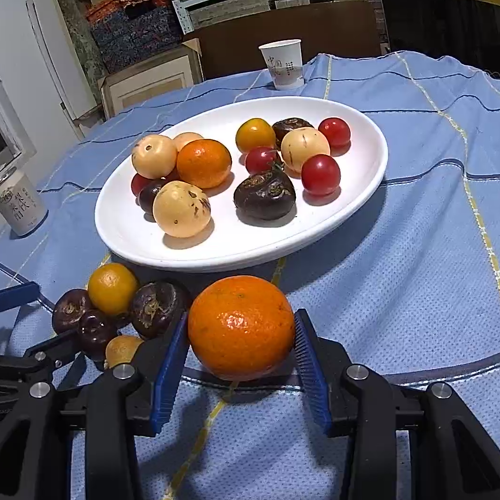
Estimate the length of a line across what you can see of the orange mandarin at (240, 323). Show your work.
True size ≈ 4.4 cm
Edges: (237, 275), (244, 381)
Apparent size = √((244 - 237)² + (381 - 275)²) = 106 px
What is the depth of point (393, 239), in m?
0.17
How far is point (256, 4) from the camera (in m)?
1.01
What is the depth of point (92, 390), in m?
0.07
